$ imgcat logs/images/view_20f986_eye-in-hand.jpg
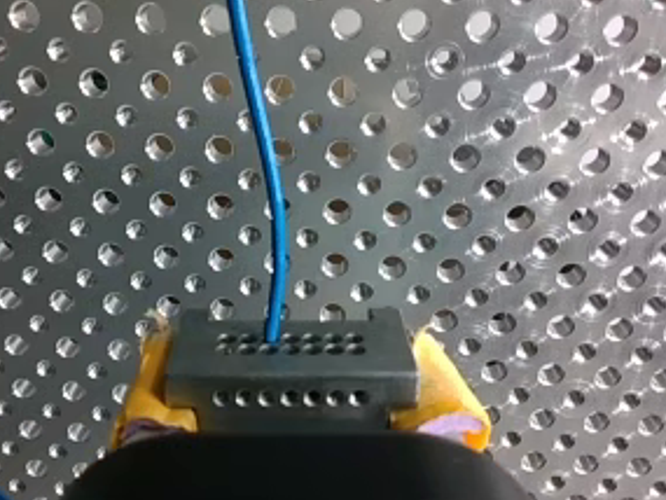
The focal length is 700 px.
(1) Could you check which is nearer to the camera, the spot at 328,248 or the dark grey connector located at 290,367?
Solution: the dark grey connector located at 290,367
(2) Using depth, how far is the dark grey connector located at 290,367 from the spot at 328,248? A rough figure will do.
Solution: approx. 135 mm
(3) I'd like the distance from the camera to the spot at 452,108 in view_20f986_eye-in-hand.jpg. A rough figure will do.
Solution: approx. 226 mm
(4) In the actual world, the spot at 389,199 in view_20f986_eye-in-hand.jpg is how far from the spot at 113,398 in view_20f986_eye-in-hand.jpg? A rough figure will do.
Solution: approx. 134 mm
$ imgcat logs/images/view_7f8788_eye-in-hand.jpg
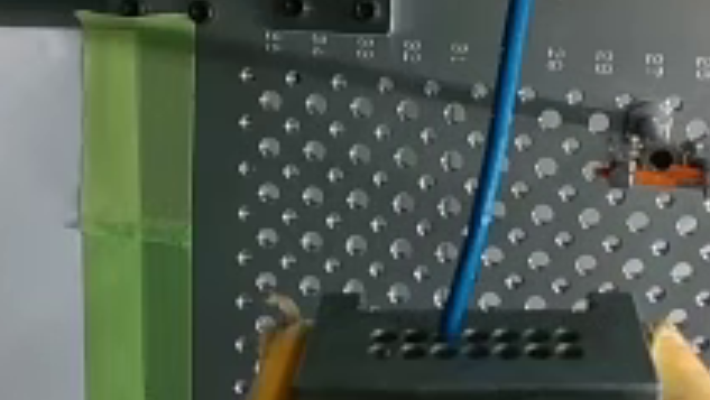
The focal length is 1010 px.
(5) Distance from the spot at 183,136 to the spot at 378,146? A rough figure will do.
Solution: approx. 87 mm
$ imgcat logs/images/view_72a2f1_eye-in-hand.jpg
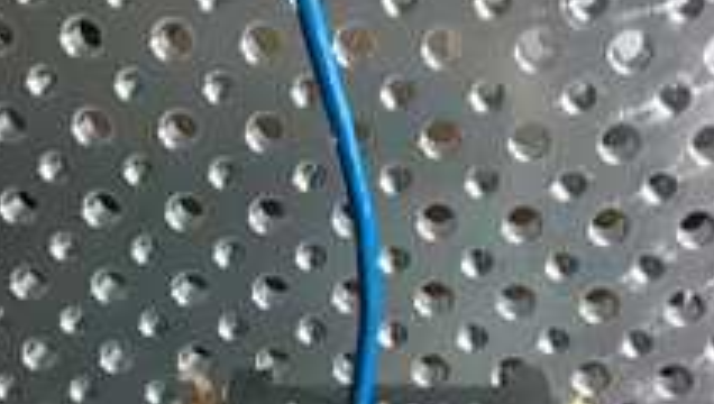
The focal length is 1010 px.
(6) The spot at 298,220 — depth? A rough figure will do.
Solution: approx. 242 mm
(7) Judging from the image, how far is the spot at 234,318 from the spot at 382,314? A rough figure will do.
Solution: approx. 38 mm
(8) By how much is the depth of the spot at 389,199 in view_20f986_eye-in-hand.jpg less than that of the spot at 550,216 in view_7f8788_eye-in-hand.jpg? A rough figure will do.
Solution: 182 mm
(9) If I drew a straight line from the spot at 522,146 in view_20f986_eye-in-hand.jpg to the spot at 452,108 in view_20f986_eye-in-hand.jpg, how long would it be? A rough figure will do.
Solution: approx. 26 mm
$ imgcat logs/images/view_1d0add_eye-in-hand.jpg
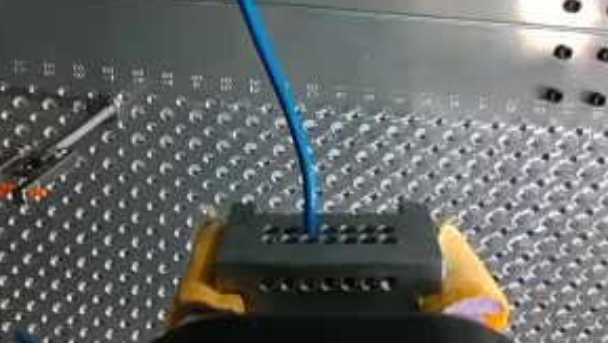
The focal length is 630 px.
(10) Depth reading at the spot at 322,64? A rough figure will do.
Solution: approx. 431 mm
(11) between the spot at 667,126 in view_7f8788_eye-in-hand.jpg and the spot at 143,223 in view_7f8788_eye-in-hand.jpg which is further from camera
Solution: the spot at 143,223 in view_7f8788_eye-in-hand.jpg
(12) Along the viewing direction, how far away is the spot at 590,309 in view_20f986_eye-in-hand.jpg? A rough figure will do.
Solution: approx. 255 mm
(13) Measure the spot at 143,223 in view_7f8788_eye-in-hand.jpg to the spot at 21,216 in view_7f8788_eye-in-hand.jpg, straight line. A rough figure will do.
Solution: approx. 57 mm
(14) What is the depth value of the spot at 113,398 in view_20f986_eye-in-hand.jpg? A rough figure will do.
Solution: approx. 272 mm
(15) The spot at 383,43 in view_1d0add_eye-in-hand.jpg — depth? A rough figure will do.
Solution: approx. 426 mm
